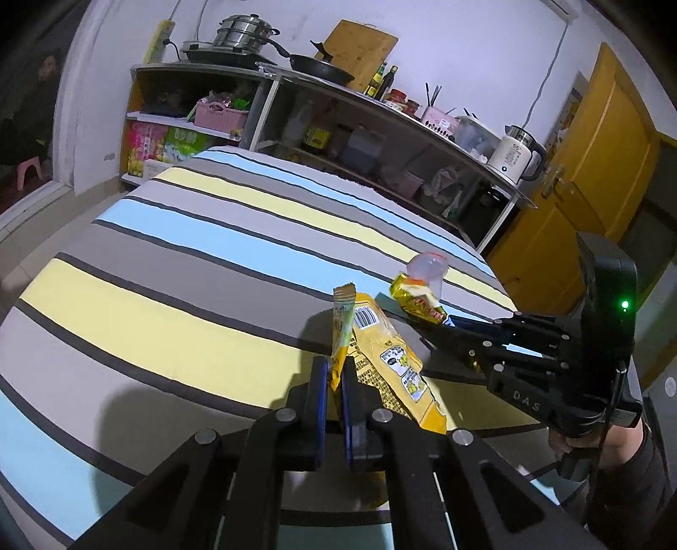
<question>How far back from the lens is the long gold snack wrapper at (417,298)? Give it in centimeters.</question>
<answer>around 20.0cm</answer>
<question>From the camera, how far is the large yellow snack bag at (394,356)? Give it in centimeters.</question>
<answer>around 16.5cm</answer>
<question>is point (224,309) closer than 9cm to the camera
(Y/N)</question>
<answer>N</answer>
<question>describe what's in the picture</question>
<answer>A black gripper reaches over a striped tabletop with snack packaging on it, while a hand holds another gripper at the right and a kitchen counter with cookware stands behind.</answer>
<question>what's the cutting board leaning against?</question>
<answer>The wooden cutting board is leaning against the wall at the back of the counter.</answer>
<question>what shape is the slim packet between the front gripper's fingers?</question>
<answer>long, narrow stick</answer>
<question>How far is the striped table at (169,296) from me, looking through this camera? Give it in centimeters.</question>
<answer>around 14.0cm</answer>
